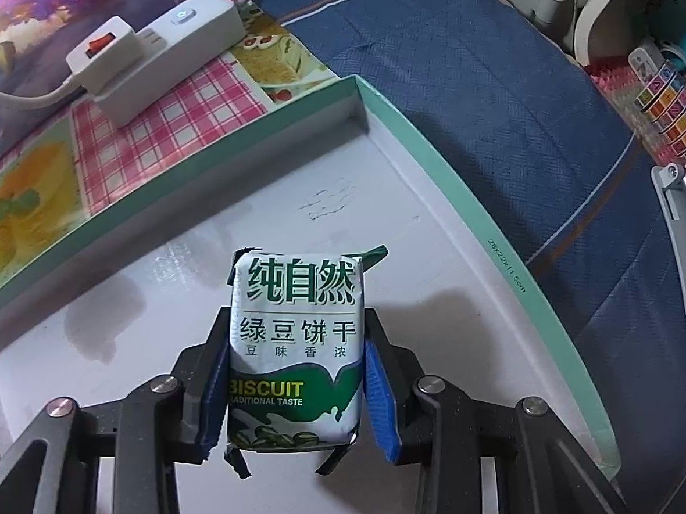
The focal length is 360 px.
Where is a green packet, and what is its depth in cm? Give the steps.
Location: (297, 307)
Edges: (231, 347), (363, 350)
Size in the image = √((363 - 231)² + (350 - 347)²) = 132 px
Actual size ≈ 3.7 cm
Distance from the camera = focal length · actual size / size in the image = 360 · 3.7 / 132 = 10.1 cm
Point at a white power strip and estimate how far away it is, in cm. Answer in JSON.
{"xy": [127, 69], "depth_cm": 19.5}
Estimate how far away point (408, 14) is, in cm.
22.3
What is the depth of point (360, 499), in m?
0.117
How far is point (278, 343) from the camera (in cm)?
9.6
